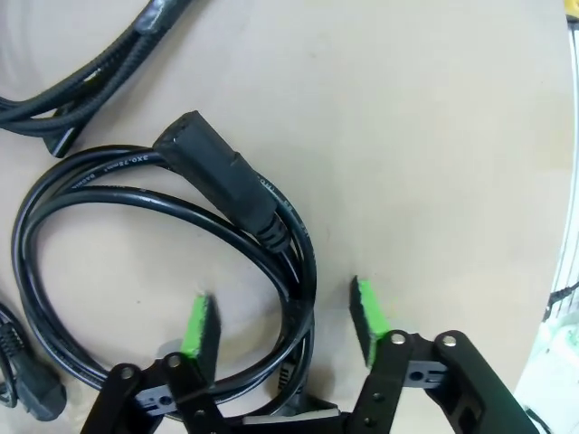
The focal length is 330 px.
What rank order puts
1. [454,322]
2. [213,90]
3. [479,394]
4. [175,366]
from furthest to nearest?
[454,322] > [213,90] > [175,366] > [479,394]

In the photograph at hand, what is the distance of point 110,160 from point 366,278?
0.126 meters

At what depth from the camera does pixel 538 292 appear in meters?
0.170

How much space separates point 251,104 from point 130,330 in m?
0.128

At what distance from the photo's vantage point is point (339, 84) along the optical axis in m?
0.123

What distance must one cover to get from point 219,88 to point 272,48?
26mm

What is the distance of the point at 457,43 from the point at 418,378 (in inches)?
5.45

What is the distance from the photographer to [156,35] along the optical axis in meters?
0.097

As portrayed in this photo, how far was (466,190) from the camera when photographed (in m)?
0.142

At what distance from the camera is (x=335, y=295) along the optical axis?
154mm

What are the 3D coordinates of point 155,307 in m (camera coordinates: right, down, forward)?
(-0.067, 0.043, 0.149)

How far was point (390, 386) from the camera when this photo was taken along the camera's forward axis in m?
0.080

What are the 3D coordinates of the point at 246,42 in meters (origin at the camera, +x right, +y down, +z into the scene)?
(-0.017, -0.070, 0.115)

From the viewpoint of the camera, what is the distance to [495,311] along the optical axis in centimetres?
17.0

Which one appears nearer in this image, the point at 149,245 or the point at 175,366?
the point at 175,366

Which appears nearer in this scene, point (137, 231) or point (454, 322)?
point (137, 231)

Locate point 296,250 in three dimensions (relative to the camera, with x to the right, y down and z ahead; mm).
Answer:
(2, 12, 134)

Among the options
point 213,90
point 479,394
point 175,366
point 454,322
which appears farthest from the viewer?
point 454,322

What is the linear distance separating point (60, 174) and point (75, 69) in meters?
0.047

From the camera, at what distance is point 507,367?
191mm

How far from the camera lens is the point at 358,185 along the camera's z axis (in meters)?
0.137

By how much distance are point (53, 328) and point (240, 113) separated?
0.156 metres

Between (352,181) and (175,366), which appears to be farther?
(352,181)
